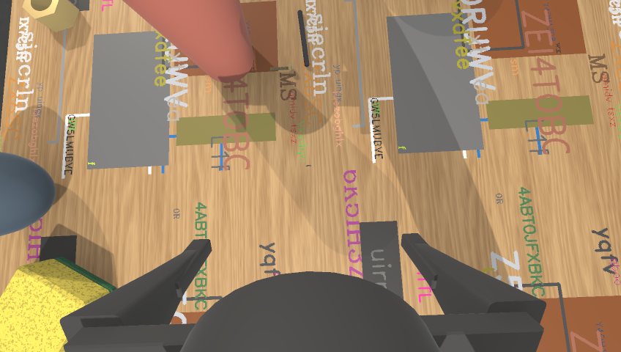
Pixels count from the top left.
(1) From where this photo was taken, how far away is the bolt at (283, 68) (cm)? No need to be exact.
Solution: 21
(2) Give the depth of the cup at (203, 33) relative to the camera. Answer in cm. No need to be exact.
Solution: 14
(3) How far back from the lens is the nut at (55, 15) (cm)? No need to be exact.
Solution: 21
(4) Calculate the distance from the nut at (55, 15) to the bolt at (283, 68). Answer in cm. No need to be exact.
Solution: 22
